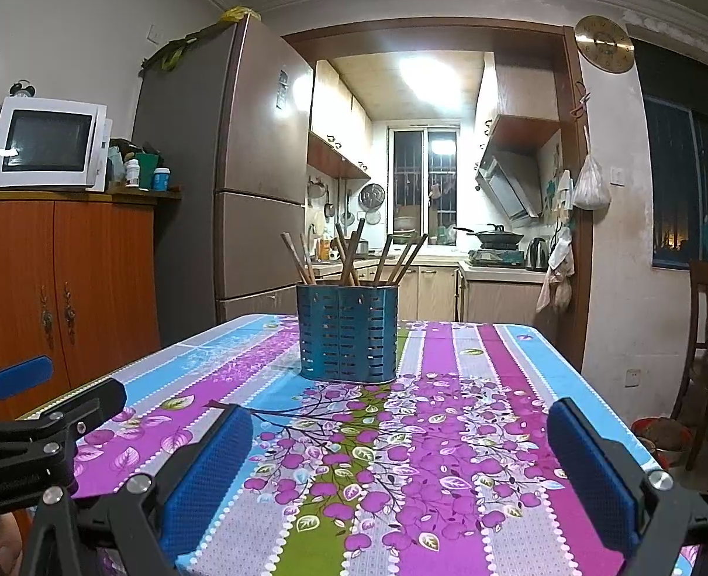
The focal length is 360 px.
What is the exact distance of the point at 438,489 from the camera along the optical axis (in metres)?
0.261

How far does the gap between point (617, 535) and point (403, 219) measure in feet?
12.829

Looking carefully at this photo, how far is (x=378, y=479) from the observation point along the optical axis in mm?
281

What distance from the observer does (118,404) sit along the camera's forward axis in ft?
0.475

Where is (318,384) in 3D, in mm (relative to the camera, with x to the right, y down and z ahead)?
(-52, 136, 498)

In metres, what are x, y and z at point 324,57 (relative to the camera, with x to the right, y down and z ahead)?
(-0.220, -1.372, 1.830)

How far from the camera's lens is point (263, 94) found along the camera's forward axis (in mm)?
1176

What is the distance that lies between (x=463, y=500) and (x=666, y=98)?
7.328 feet

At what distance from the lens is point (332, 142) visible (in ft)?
8.150

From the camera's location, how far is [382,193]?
374.2cm

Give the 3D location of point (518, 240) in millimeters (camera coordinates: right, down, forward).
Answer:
(1121, -341, 2280)

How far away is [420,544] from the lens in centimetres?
19.9

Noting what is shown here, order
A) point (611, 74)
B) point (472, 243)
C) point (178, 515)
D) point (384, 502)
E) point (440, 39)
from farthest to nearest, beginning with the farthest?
point (472, 243)
point (440, 39)
point (611, 74)
point (384, 502)
point (178, 515)

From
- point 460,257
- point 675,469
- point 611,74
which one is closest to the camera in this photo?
point 675,469

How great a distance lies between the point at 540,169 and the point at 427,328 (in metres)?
1.964

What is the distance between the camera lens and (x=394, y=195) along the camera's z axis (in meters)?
3.837

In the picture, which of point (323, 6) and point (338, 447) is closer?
point (338, 447)

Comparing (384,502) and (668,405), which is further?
(668,405)

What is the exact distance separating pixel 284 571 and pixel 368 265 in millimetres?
3000

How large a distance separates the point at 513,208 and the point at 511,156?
1.613 feet

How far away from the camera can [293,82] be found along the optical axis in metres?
1.347

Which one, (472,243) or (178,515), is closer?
(178,515)

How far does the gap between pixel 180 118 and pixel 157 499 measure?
1.407 meters
